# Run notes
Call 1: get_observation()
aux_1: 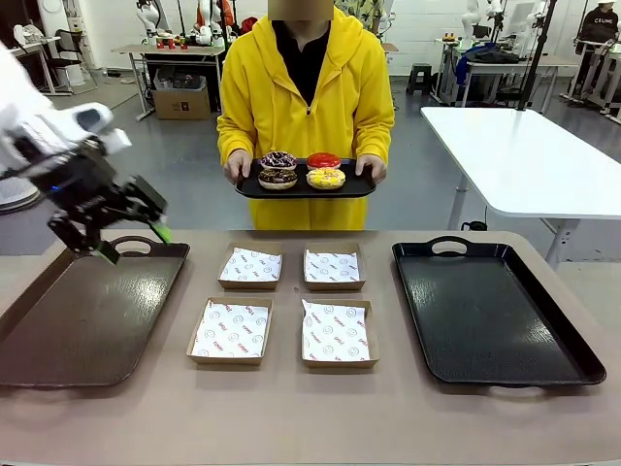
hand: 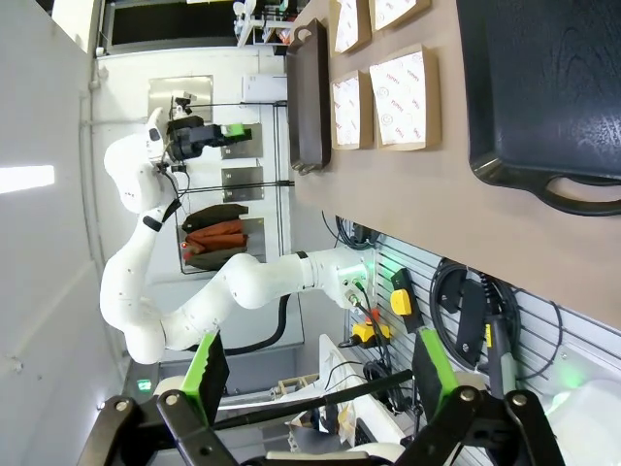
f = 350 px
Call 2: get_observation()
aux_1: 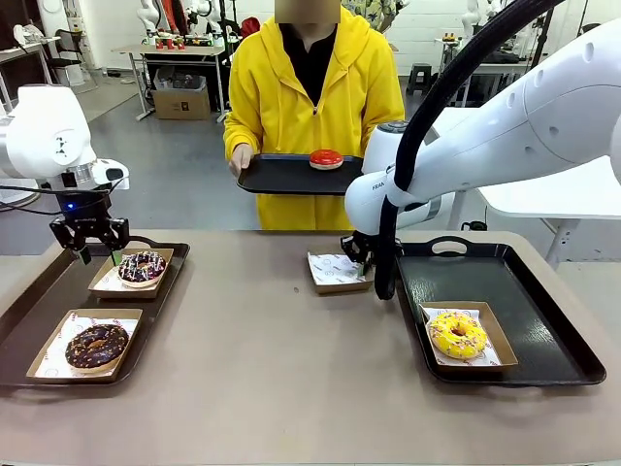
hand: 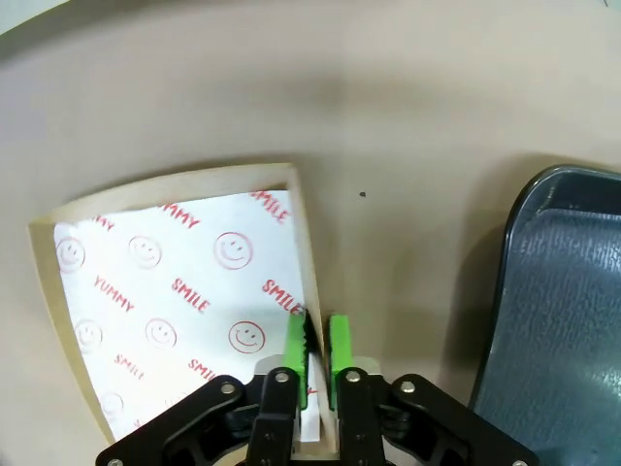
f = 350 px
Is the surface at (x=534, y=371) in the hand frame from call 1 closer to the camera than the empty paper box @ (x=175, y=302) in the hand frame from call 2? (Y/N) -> N
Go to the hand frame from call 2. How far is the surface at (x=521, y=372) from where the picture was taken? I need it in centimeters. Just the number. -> 15.1
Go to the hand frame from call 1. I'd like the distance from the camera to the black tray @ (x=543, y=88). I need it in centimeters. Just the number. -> 26.3
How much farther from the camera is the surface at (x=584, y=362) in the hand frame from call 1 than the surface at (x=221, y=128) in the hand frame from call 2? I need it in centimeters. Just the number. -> 21.4
